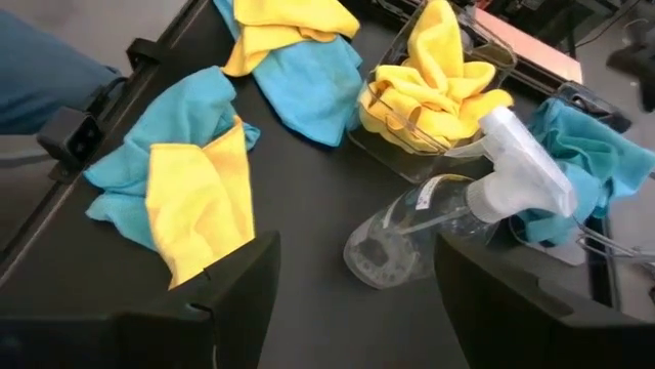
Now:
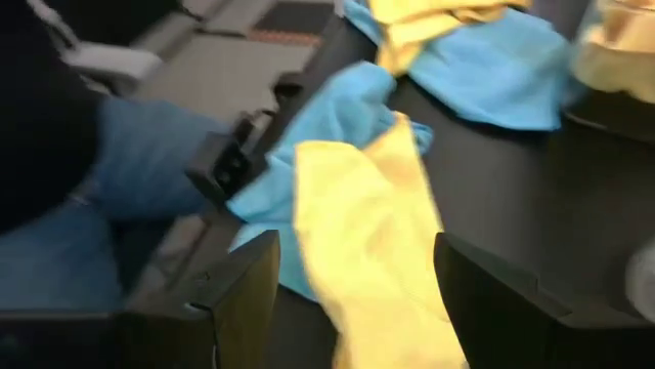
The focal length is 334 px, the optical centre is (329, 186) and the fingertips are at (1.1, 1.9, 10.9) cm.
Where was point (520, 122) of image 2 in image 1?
[320, 136]
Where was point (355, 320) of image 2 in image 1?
[182, 268]
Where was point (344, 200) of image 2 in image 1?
[185, 189]
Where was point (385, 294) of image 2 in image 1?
[203, 255]
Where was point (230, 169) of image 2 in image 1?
[85, 140]
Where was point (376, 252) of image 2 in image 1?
[201, 227]
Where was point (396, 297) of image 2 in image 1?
[210, 256]
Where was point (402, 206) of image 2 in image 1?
[226, 193]
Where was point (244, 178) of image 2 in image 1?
[98, 148]
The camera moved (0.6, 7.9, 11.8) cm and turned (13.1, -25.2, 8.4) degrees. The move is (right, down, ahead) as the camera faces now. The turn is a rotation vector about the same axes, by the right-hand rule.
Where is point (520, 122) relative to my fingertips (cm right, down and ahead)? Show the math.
Match in image 1: (320, 136)
Lens distortion: small
Without the rotation = (320, 136) rotated by (-13.1, 25.2, -8.4) degrees = (473, 203)
Disparity in y = 203 - 122 = 81 px
Pixels from centre = 203 - 186 = 17 px
Depth = (focal length * move down - pixels from centre * move ahead) / disparity = (334 * 7.9 - 17 * 11.8) / 81 = (2638.6 - 200.6) / 81 = 2438 / 81 = 30.1 cm
Right of the camera ≈ 17.4 cm
Down from the camera ≈ -5.8 cm
From the fingertips = (right, down, depth) - fingertips = (17.4, -5.8, 30.1) - (1.1, 1.9, 10.9) = (16.3, -7.7, 19.2) cm
If I closed now, would that point be between the fingertips? no
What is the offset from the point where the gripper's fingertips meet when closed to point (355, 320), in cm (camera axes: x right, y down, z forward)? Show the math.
Match in image 1: (182, 268)
Lens distortion: small
Without the rotation = (182, 268) rotated by (-13.1, 25.2, -8.4) degrees = (351, 356)
Disparity in y = 356 - 320 = 36 px
Pixels from centre = 356 - 186 = 170 px
Depth = (focal length * move down - pixels from centre * move ahead) / disparity = (334 * 7.9 - 170 * 11.8) / 36 = (2638.6 - 2006) / 36 = 632.6 / 36 = 17.6 cm
Right of the camera = (x - centre x) * depth / focal length = (355 - 329) * 17.6 / 334 = 1.4 cm
Down from the camera = (y - centre y) * depth / focal length = (320 - 186) * 17.6 / 334 = 7.1 cm
From the fingertips = (right, down, depth) - fingertips = (1.4, 7.1, 17.6) - (1.1, 1.9, 10.9) = (0.3, 5.2, 6.7) cm
If I closed now, would that point be between the fingertips? no
